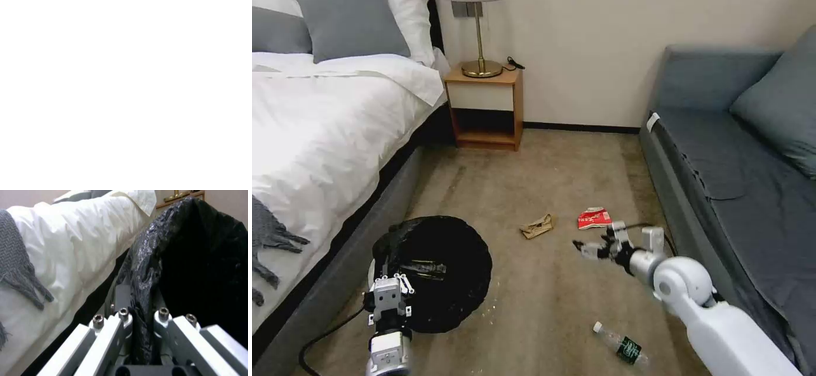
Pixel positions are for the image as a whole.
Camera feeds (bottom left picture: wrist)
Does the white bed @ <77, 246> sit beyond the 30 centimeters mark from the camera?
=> Yes
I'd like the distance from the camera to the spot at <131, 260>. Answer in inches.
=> 5.2 inches
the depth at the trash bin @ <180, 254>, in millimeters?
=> 165 millimeters
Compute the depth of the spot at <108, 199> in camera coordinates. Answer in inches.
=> 26.1 inches
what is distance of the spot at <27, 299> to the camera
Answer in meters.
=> 0.296 meters
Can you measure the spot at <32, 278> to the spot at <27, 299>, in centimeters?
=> 4.1 centimeters
